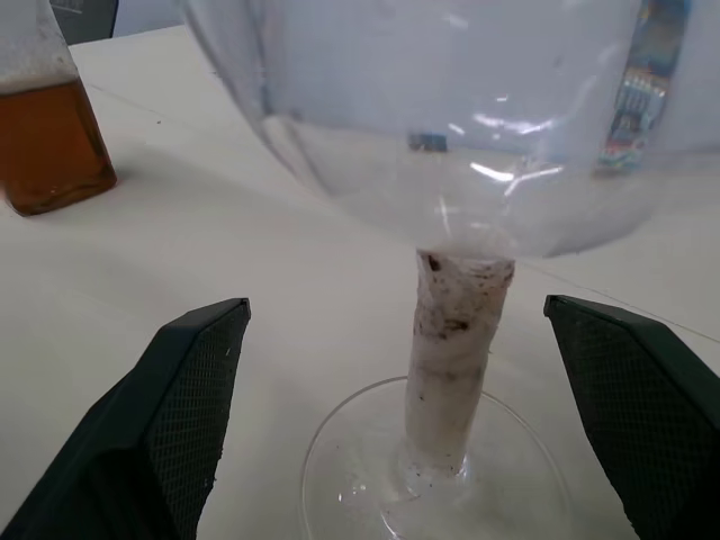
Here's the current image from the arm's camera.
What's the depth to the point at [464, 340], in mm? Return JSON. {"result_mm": 84}
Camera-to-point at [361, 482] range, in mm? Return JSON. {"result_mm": 118}
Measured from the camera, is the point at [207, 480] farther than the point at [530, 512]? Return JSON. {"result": false}
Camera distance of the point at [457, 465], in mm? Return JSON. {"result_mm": 116}
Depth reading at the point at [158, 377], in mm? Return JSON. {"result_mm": 64}
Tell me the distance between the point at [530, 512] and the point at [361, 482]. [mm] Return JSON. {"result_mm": 42}
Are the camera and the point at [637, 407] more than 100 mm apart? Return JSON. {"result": false}
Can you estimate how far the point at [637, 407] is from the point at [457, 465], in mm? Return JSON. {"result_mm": 58}
